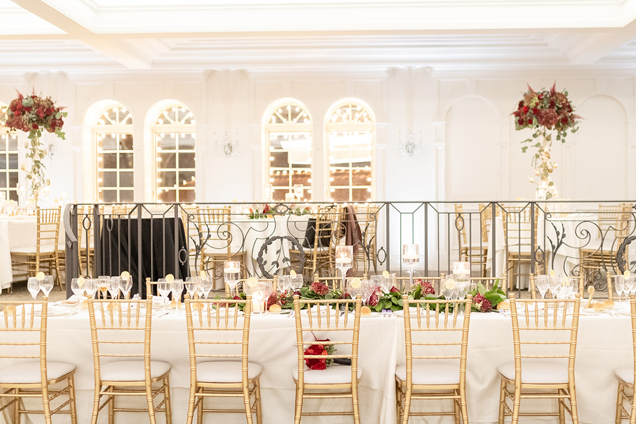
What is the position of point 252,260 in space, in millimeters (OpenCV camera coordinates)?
(-765, 566, 7606)

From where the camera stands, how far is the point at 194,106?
11.0 meters

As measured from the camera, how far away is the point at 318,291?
4255 mm

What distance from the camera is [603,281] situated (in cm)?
683

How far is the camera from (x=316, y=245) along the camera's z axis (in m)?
7.38

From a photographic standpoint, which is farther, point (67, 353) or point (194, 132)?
point (194, 132)

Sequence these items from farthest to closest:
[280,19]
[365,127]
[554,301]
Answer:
[365,127], [280,19], [554,301]

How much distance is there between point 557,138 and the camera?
832 centimetres

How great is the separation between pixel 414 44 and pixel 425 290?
632cm

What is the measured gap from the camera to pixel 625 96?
10336mm

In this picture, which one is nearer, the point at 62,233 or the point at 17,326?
the point at 17,326

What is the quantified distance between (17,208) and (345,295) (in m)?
6.44

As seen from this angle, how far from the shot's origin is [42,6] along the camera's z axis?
6653mm

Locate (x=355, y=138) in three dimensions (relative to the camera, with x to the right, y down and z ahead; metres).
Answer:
(0.66, -1.28, 11.15)

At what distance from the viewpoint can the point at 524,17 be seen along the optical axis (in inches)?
295

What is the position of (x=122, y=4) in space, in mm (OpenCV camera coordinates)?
(-2347, -2503, 7833)

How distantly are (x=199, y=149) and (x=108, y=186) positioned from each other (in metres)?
1.86

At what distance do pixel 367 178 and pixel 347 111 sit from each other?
120 centimetres

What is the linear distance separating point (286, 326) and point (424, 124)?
280 inches

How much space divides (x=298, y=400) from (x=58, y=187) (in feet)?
28.0

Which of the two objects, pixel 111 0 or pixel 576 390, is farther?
pixel 111 0

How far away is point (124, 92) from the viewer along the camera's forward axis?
11.1 m

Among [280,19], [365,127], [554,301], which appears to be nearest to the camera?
[554,301]
